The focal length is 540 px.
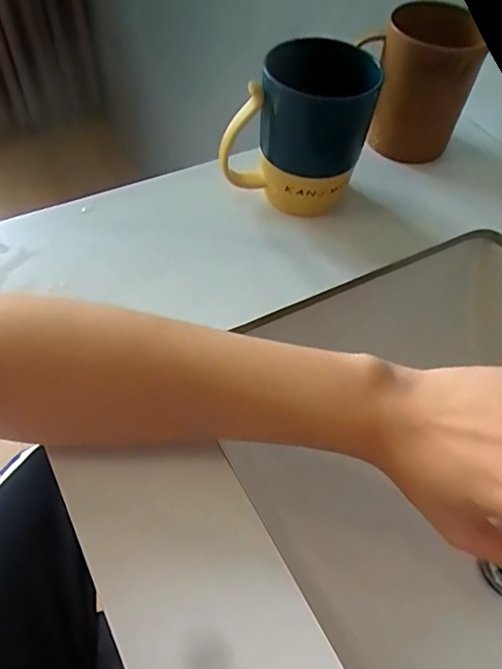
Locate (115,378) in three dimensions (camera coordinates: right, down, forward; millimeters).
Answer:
(-73, 24, 288)

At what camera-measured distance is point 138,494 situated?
307 millimetres

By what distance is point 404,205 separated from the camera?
1.579 feet

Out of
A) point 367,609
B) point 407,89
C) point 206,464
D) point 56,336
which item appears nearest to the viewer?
point 56,336

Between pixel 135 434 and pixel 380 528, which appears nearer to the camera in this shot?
pixel 135 434

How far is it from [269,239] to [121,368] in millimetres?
199

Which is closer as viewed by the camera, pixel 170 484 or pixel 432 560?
pixel 170 484

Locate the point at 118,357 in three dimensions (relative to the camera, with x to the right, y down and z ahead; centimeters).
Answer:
(-7.0, 1.2, 28.3)

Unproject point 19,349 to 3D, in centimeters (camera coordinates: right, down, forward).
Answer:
(-12.2, 0.8, 28.2)

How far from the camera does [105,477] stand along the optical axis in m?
0.306

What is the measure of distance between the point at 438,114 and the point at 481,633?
0.421 meters

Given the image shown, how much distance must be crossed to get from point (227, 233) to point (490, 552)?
288mm

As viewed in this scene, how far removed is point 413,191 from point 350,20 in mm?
345

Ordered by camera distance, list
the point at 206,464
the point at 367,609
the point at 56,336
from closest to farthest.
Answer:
the point at 56,336 → the point at 206,464 → the point at 367,609

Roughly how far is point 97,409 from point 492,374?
212 mm

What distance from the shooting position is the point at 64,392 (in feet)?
0.955

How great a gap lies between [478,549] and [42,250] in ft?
1.185

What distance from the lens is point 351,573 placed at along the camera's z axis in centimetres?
40.3

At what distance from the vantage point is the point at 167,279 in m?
0.440

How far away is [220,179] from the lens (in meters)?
0.432

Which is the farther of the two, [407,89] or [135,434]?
[407,89]

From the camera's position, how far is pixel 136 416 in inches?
11.74

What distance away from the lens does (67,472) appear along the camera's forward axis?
30.4cm
